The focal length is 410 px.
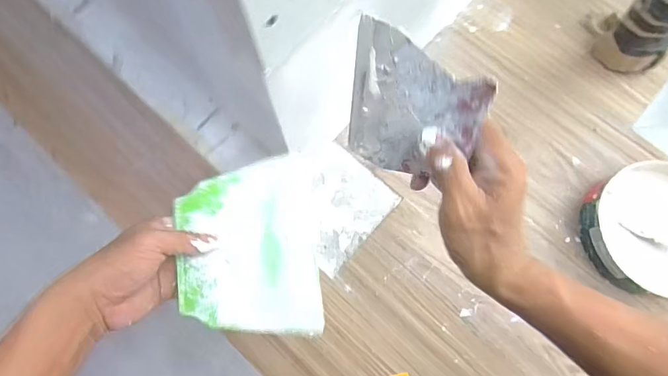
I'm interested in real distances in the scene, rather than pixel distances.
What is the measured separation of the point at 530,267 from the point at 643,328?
2.94 inches

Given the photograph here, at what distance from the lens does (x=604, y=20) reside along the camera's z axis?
2.082 ft

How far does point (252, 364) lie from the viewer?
0.535 metres

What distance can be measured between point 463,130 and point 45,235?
58.3 cm

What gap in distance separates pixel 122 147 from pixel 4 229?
192 mm

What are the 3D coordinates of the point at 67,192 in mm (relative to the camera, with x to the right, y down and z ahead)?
(-388, 6, 597)

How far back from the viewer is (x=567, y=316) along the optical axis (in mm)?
276

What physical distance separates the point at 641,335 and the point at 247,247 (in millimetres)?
313

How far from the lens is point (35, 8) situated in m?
0.674

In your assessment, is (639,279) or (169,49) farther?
(169,49)

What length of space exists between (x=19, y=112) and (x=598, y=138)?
876 millimetres

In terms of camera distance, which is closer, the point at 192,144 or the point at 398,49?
the point at 398,49

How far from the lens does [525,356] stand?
531 millimetres

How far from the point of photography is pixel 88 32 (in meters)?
0.665

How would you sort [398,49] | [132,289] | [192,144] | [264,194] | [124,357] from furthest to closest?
[192,144] → [124,357] → [264,194] → [132,289] → [398,49]

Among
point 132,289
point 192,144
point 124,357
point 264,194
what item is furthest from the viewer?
point 192,144

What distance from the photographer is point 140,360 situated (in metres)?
0.546

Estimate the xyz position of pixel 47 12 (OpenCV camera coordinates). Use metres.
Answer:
(-0.467, -0.286, 0.671)

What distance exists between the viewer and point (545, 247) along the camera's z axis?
1.866 feet

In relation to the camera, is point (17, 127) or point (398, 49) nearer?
point (398, 49)

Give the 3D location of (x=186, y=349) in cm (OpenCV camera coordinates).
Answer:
(-19.6, 21.3, 54.4)

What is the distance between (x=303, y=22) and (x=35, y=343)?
30.5 centimetres

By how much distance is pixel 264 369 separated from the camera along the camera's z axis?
0.533m
